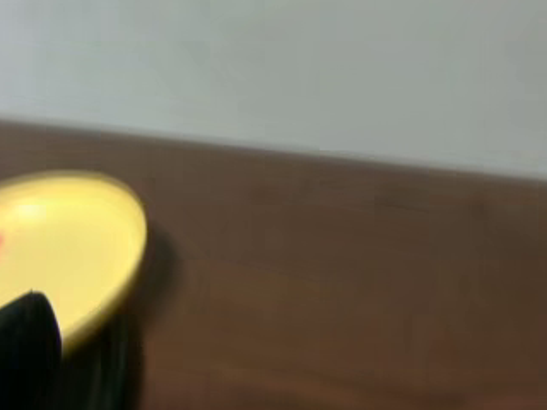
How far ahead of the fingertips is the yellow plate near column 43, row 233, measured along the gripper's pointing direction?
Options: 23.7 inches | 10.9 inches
10.9 inches
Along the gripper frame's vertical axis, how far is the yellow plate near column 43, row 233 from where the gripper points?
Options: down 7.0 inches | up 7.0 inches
down 7.0 inches
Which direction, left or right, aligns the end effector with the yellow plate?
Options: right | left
left
